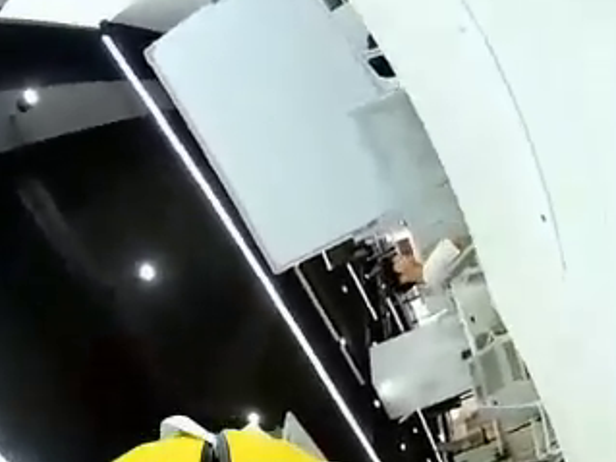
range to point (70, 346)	2.07 m
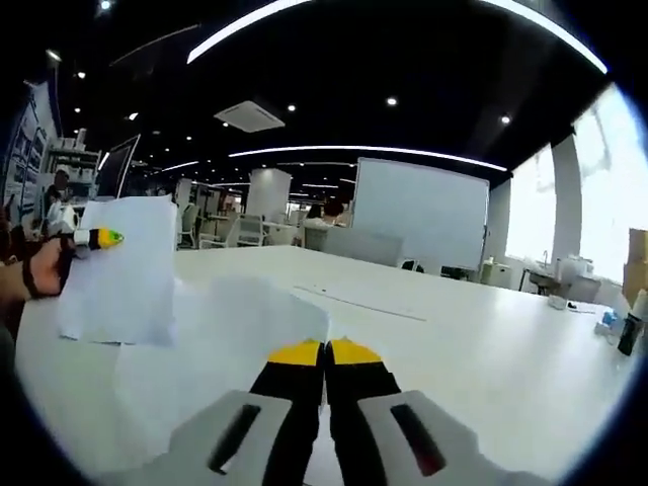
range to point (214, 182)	4.89 m
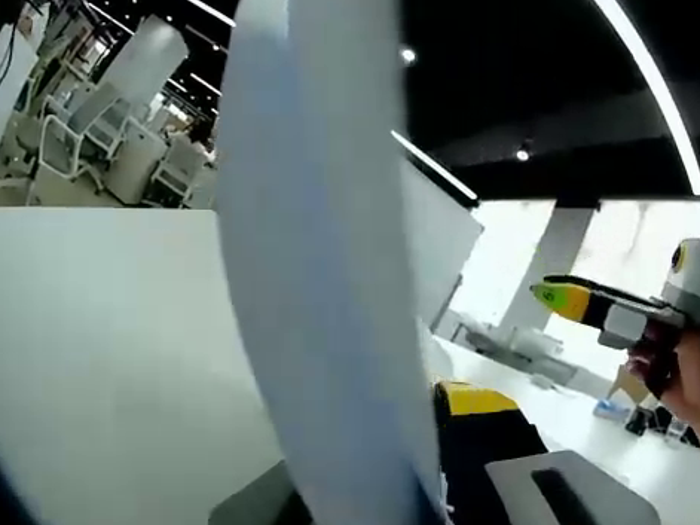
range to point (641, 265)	1.89 m
